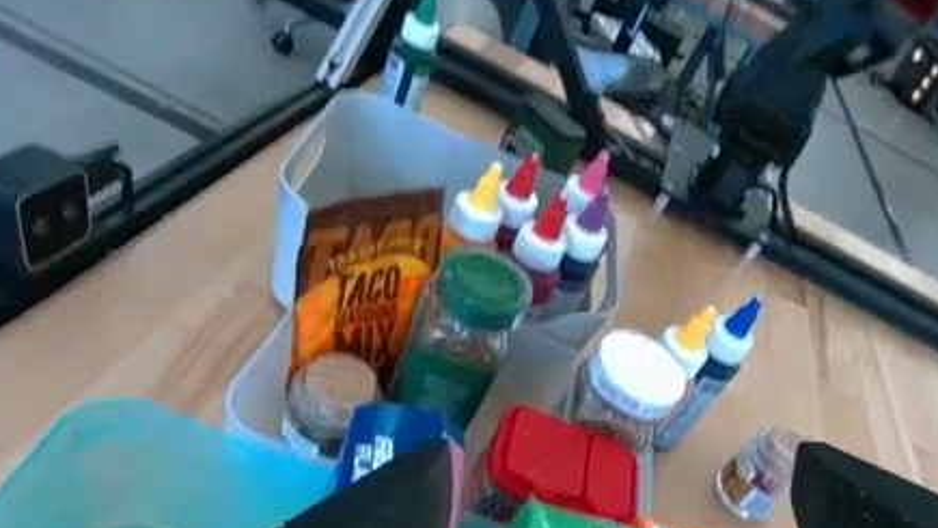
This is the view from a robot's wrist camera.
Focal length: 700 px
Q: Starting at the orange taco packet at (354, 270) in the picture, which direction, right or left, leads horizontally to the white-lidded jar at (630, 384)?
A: right
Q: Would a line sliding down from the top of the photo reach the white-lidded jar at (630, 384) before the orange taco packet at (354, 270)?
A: no
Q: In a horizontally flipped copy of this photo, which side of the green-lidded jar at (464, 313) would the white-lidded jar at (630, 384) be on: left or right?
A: left
